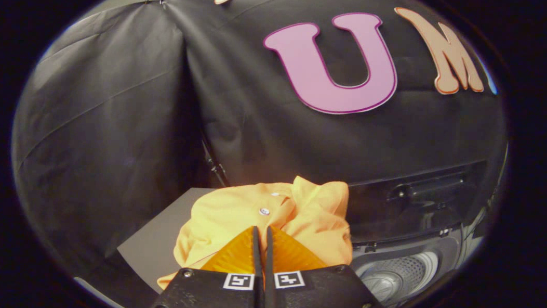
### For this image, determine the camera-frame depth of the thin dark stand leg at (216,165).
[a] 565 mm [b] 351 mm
a

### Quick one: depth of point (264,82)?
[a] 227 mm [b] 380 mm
b

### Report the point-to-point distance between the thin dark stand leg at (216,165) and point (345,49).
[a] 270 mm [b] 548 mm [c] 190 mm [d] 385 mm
b

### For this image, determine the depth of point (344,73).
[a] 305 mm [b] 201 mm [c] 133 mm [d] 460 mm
a

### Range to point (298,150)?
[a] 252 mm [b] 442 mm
b

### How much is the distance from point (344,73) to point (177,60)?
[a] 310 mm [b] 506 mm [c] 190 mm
b

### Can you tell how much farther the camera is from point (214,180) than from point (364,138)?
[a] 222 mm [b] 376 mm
a

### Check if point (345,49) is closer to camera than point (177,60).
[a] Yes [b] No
a

